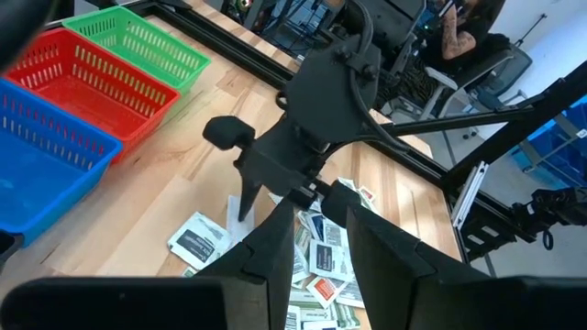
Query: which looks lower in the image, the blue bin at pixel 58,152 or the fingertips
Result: In the image, the fingertips appear lower than the blue bin at pixel 58,152.
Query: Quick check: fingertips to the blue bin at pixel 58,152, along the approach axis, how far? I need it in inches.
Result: Approx. 7.2 in.
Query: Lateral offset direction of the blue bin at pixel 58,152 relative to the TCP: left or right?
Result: Left, that's it.
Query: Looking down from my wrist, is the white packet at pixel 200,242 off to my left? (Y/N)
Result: Y
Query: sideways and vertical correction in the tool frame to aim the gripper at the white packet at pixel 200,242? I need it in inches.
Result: The gripper should go 4.4 in left and 5.0 in down.
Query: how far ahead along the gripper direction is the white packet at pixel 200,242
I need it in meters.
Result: About 0.172 m along the axis.
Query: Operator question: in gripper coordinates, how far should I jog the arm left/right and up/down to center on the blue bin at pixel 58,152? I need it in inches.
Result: The in-plane displacement from the gripper axis to the blue bin at pixel 58,152 amounts to 9.8 in left and 1.2 in down.
